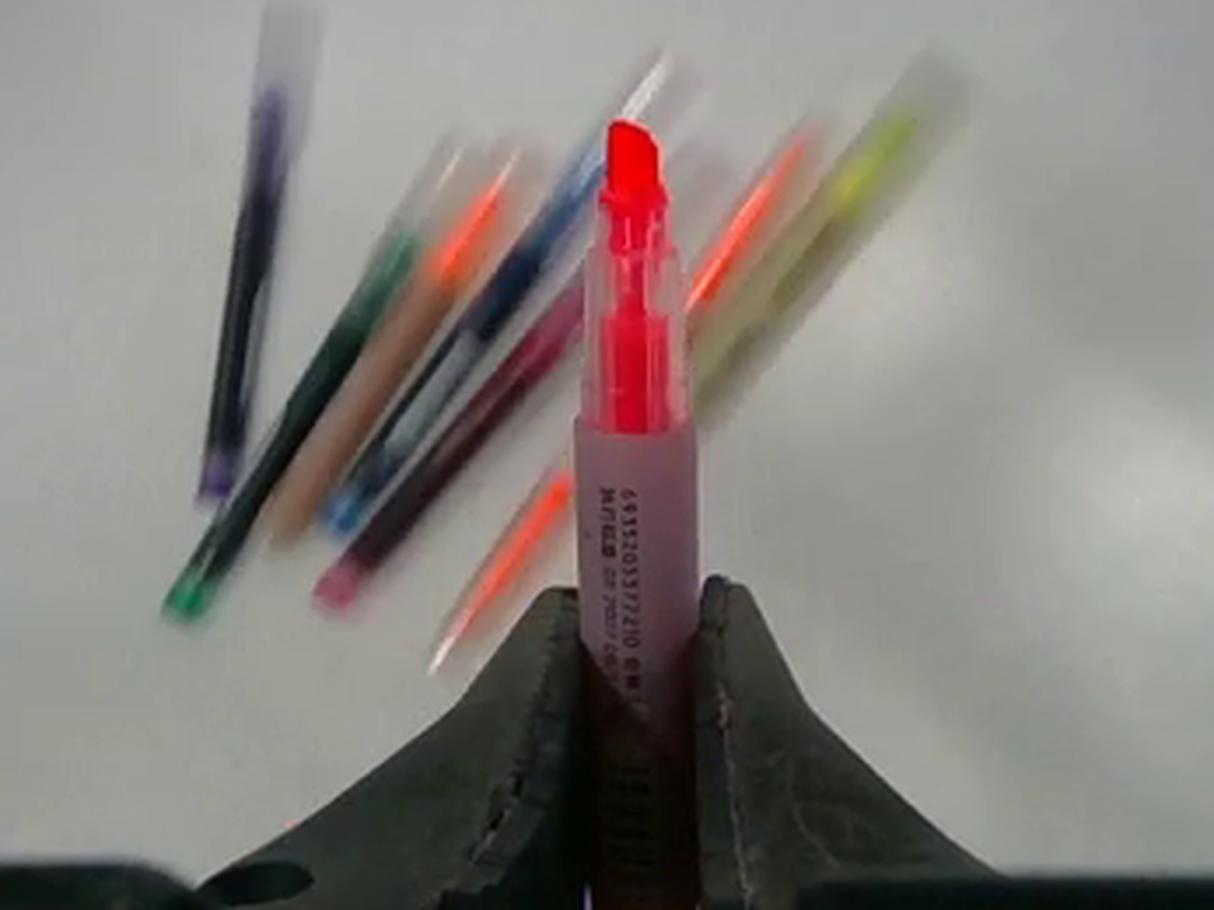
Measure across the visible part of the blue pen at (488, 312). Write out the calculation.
Real size ≈ 13.9 cm
Endpoints: (326, 522), (677, 68)
Apparent size = √((677 − 326)² + (522 − 68)²) = 574 px
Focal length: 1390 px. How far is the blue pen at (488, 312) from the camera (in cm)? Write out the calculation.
Distance from the camera = focal length × real size ÷ apparent size = 1390 × 13.9 ÷ 574 = 33.7 cm
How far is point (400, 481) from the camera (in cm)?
33.1
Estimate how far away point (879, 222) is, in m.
0.301
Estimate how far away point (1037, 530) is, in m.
0.273
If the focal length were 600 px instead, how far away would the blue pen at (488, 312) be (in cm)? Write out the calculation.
Distance from the camera = focal length × real size ÷ apparent size = 600 × 13.9 ÷ 574 = 14.5 cm
